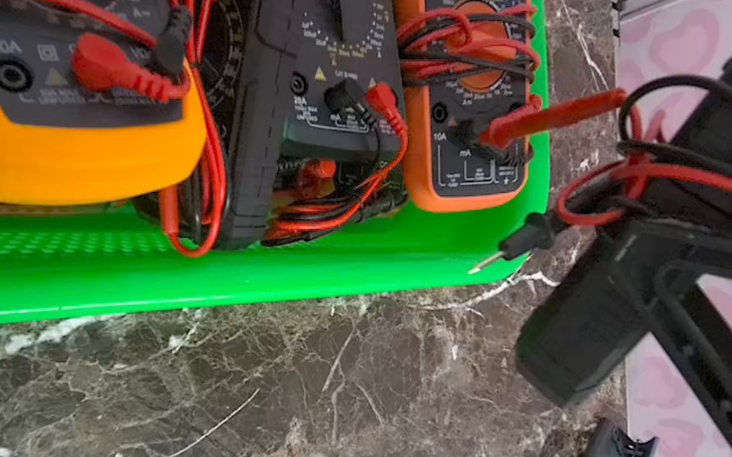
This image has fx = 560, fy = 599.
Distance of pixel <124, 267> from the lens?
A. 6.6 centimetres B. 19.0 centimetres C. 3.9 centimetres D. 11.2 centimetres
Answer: B
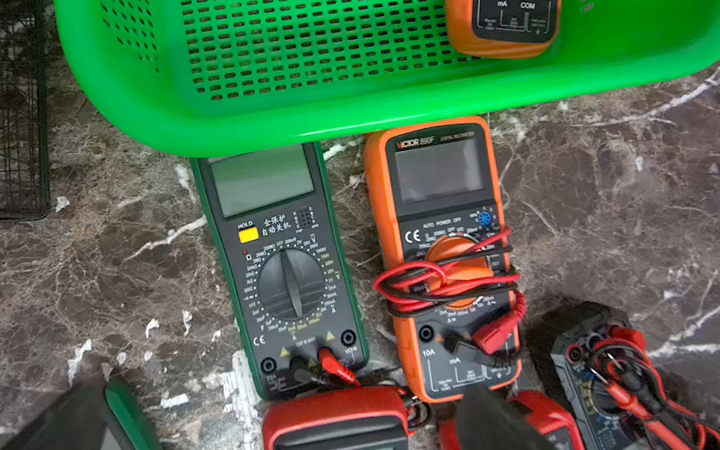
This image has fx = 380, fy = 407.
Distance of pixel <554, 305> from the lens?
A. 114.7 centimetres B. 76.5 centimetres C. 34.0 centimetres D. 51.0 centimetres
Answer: C
